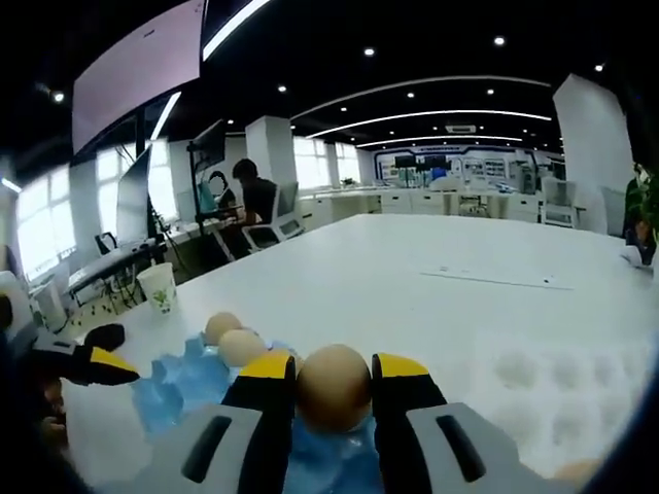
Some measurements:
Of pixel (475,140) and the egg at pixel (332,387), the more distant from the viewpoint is pixel (475,140).
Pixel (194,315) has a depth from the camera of 294 mm.
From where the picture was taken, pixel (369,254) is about 477 mm away.
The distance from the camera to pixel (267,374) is 79 mm.
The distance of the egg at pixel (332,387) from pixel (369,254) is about 405 mm.
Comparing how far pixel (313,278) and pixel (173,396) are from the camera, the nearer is pixel (173,396).
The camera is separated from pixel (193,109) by 2595 mm.
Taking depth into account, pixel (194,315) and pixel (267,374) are 297 mm apart.
